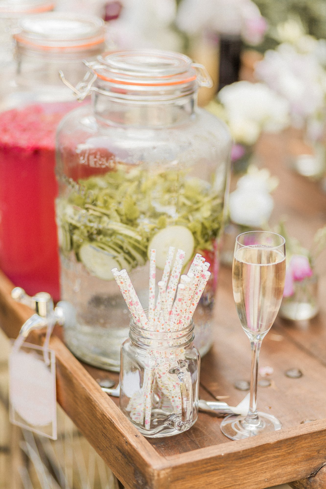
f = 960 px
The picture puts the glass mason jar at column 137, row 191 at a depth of 106.0 centimetres.
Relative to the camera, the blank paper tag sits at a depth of 113.3 centimetres.
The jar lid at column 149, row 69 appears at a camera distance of 104.7 centimetres.
